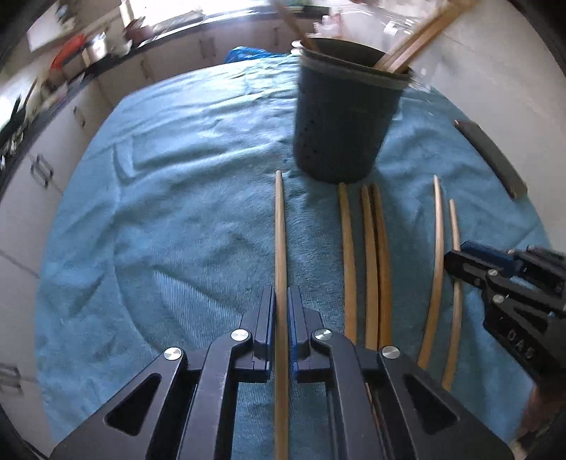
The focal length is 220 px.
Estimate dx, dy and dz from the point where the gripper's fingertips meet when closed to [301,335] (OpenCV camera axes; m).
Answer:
(0.008, 0.004, -0.051)

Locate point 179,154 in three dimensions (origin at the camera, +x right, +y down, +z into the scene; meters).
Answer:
(-0.105, -0.084, 0.195)

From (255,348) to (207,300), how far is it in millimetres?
65

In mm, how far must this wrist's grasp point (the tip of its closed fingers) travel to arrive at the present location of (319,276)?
27

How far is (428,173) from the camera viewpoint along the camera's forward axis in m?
0.181

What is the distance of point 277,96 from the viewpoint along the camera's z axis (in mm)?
247

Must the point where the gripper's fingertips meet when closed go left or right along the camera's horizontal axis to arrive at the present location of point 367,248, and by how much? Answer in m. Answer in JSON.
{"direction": "right", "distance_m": 0.058}

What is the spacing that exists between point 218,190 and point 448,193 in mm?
220

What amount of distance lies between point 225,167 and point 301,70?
10.6cm

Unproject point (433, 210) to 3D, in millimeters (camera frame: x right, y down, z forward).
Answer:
(136, -23, 159)

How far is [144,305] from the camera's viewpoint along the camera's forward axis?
124 millimetres

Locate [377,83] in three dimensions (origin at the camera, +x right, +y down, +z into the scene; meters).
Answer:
(0.053, -0.084, 0.089)

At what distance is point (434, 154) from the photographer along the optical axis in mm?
197

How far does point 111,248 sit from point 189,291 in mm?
91

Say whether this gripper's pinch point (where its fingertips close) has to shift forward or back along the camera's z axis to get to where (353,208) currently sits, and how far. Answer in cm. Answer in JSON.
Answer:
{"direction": "forward", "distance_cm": 2.9}

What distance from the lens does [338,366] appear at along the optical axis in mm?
61

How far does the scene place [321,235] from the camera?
0.149 meters

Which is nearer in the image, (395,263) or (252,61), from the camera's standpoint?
(395,263)

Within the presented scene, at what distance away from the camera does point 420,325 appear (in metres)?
0.115

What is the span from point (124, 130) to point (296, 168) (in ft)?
0.920

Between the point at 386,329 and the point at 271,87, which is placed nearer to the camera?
the point at 386,329

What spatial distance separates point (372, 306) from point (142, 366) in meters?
0.155

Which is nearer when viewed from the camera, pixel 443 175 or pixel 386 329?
pixel 386 329

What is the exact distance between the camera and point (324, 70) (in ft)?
0.305

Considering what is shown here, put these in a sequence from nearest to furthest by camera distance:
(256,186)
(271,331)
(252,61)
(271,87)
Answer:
(271,331), (256,186), (271,87), (252,61)

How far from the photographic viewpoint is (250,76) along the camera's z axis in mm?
294

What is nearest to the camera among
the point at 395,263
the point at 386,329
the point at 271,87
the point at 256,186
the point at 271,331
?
the point at 271,331
